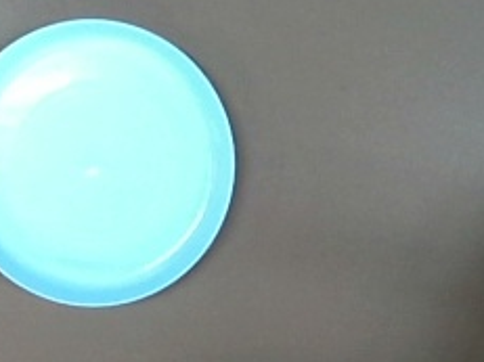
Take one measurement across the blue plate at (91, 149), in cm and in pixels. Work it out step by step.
Actual size ≈ 18.6 cm
Edges: (92, 19), (92, 306)
Size in pixels = 306 − 19 = 287 px
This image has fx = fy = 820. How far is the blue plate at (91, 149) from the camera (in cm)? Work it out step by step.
Depth = focal length × actual size / size in pixels = 820 × 18.6 / 287 = 53.1 cm
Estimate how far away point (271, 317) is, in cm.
56.7
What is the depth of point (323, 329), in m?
0.569
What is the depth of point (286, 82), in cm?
53.4
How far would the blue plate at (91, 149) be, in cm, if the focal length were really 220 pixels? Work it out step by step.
Depth = focal length × actual size / size in pixels = 220 × 18.6 / 287 = 14.3 cm
